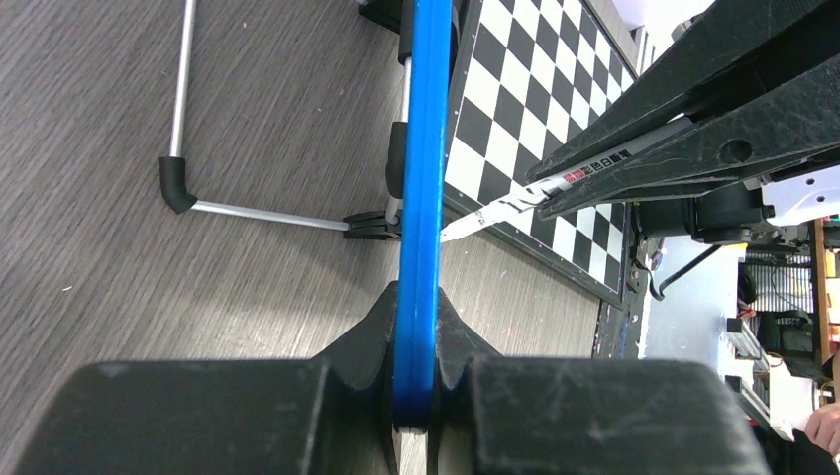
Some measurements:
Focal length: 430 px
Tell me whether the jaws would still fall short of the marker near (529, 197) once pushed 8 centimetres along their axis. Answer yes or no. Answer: No
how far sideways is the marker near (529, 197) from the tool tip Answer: Right 5.0 centimetres
